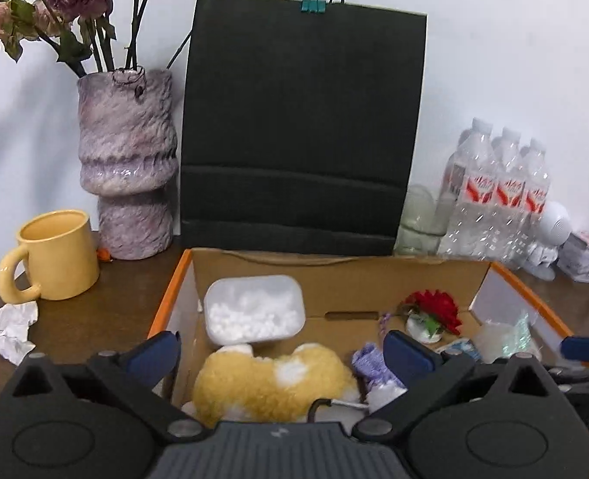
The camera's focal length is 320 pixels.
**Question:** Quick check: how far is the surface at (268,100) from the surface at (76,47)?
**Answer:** 0.238 m

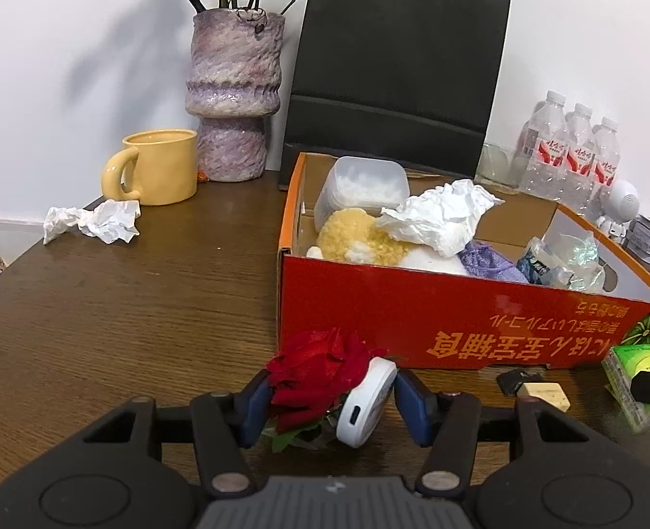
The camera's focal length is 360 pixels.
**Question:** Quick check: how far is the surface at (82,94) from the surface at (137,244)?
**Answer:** 0.469 m

